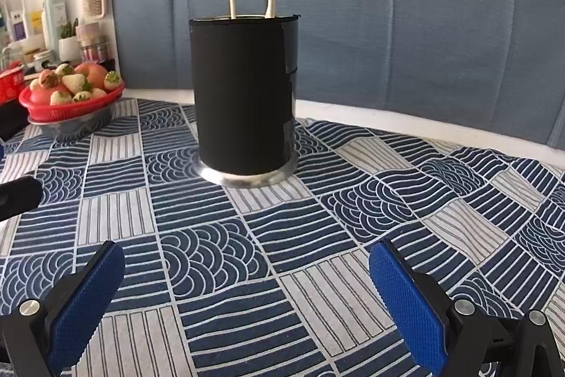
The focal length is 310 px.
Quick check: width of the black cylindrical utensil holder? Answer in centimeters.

9.4

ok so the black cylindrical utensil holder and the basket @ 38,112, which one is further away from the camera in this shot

basket

